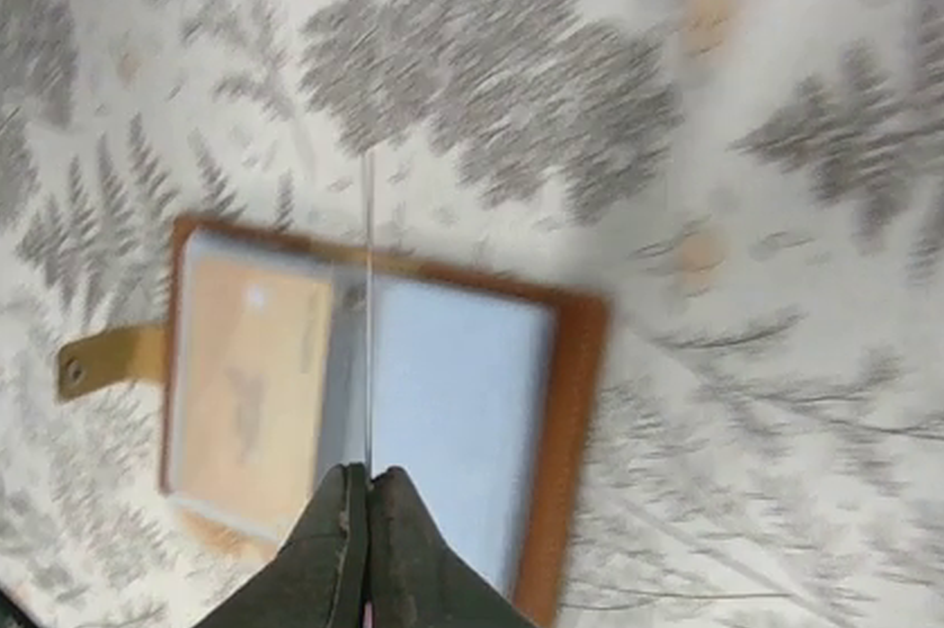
Along its longest axis, the tan credit card at (257, 309) measures 3.5in.
